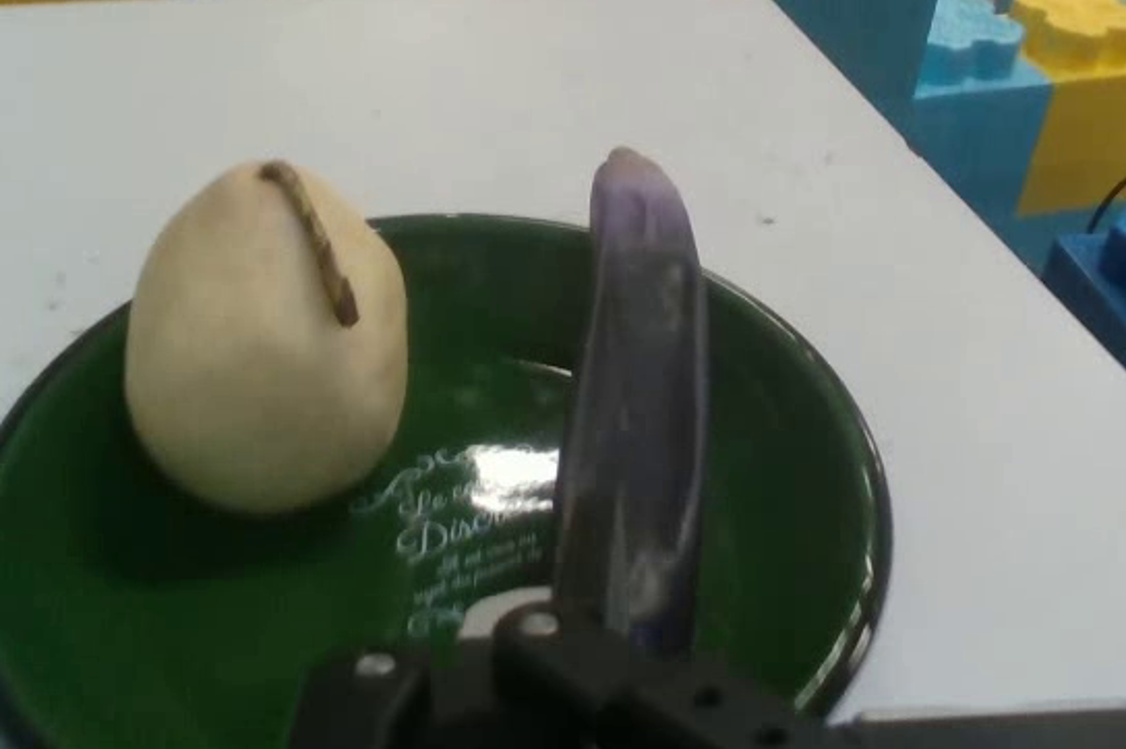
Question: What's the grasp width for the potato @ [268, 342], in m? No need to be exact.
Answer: 0.07 m

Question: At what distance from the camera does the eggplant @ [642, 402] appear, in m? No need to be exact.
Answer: 0.32 m

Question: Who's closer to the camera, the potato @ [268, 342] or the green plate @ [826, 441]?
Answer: The potato

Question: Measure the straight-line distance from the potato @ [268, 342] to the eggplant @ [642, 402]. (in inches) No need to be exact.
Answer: 4 in

